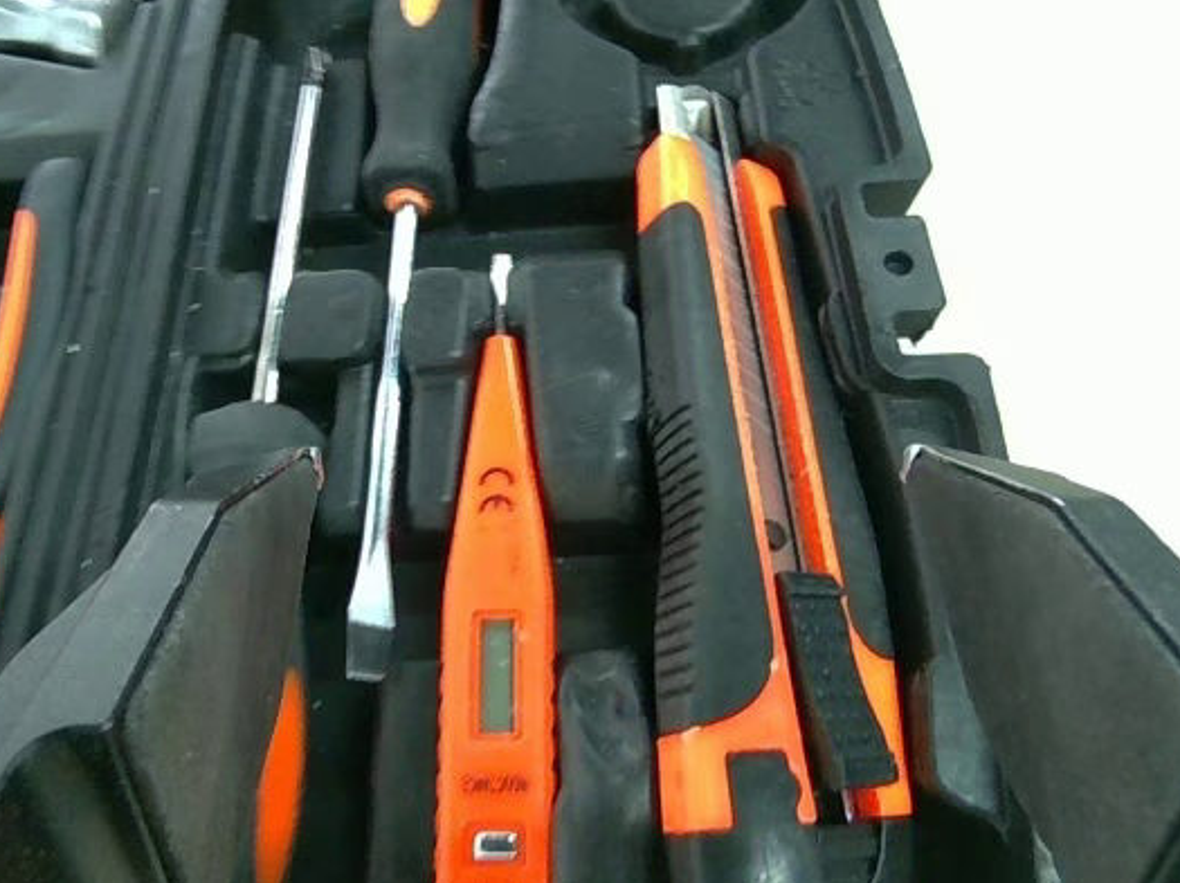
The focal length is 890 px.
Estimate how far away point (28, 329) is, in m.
0.157
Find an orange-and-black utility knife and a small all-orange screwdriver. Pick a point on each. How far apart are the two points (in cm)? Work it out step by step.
Orange-and-black utility knife: at (747, 497), depth ≈ 12.9 cm
Small all-orange screwdriver: at (497, 610), depth ≈ 13.1 cm
Gap across the image ≈ 4.0 cm
Depth gap = 13.1 − 12.9 = 0.2 cm
Straight-line distance = √(gap across the image² + depth gap²) = √(4.0² + 0.2²) = 4.0 cm
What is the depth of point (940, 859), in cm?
11.7
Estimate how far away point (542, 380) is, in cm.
14.9
